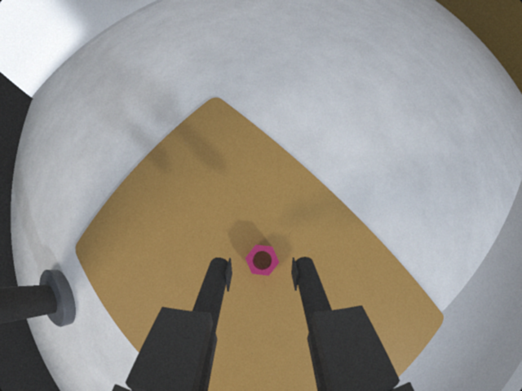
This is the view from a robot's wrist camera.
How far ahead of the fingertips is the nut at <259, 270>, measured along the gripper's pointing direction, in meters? approximately 0.030 m
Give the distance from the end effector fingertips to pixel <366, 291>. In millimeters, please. approximately 122 mm
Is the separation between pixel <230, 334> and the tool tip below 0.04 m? no
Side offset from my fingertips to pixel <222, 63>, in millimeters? 56 mm left
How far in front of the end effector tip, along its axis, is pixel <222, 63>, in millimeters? approximately 178 mm
